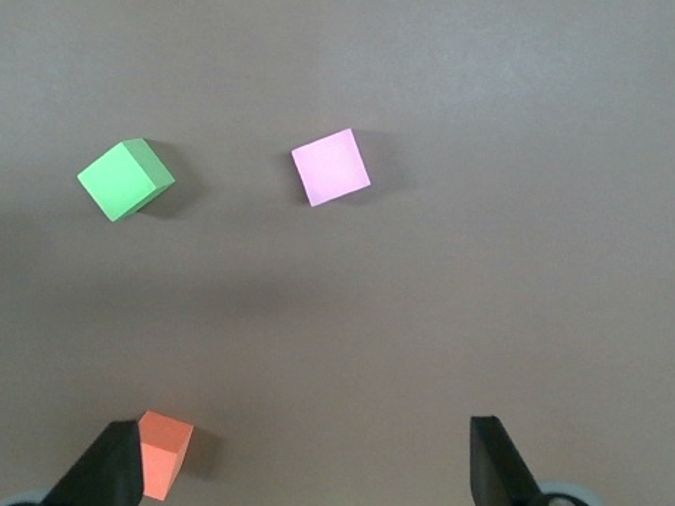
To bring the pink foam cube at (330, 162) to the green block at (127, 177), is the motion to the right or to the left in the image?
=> Left.
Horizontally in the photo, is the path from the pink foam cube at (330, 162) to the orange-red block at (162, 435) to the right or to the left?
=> Left.
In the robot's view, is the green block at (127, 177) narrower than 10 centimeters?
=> Yes.
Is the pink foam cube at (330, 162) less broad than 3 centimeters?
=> No.
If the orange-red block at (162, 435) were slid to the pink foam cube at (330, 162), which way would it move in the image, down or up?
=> Up.
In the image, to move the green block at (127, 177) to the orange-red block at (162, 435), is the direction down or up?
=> Down.
